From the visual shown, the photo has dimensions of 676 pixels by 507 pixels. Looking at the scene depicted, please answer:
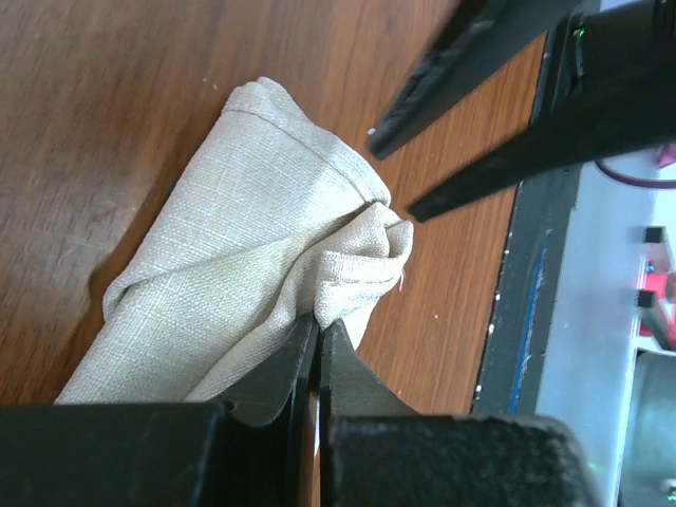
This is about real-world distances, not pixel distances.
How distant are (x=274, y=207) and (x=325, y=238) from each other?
0.088 ft

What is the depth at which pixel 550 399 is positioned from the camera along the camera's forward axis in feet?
1.252

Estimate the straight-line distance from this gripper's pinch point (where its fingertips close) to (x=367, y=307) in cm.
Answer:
2.2

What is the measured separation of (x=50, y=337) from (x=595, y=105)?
0.421ft

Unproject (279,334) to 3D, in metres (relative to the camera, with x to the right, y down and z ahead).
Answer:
(-0.021, 0.024, 0.130)

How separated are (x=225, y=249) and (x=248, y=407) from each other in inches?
2.34

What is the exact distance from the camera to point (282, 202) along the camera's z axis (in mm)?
132

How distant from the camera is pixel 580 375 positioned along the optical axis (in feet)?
1.486

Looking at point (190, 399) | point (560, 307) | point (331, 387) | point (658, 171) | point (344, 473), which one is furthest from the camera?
point (658, 171)

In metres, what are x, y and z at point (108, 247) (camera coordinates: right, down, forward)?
(-0.065, -0.003, 0.111)

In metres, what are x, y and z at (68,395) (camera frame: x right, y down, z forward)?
(-0.068, 0.034, 0.100)

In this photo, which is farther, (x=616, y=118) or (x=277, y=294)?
(x=277, y=294)

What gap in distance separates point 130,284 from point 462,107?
0.209 meters

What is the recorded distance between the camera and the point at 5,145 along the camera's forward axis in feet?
0.310

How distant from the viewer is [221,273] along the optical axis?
122mm

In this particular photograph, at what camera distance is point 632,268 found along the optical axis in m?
0.635

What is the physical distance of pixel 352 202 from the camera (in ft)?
0.498

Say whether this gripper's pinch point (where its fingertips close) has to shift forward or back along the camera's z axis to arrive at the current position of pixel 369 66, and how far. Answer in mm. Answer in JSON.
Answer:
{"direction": "forward", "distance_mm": 34}

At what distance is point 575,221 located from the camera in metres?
0.405

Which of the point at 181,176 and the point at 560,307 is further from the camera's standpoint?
the point at 560,307

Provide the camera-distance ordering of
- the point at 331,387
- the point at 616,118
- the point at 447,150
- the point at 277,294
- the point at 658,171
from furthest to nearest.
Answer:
the point at 658,171
the point at 447,150
the point at 277,294
the point at 331,387
the point at 616,118

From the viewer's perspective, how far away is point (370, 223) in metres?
0.151

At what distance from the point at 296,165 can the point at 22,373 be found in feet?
0.304

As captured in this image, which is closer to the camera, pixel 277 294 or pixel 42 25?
pixel 42 25

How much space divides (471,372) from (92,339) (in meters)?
0.231

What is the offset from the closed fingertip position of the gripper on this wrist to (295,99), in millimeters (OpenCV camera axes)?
(-10, -84, 6)

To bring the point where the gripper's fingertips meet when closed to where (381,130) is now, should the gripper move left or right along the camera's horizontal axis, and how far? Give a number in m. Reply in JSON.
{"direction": "right", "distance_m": 0.017}
